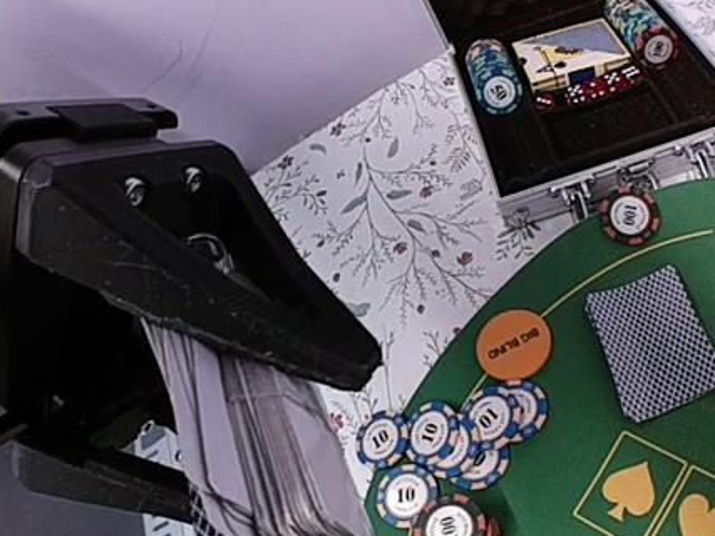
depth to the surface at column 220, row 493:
7 cm
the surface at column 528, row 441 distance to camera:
31 cm
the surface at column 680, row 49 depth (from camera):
40 cm
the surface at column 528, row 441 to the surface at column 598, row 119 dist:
26 cm
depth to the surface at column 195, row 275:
11 cm
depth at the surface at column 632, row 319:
32 cm
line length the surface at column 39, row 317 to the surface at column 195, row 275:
5 cm
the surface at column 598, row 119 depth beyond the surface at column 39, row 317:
29 cm
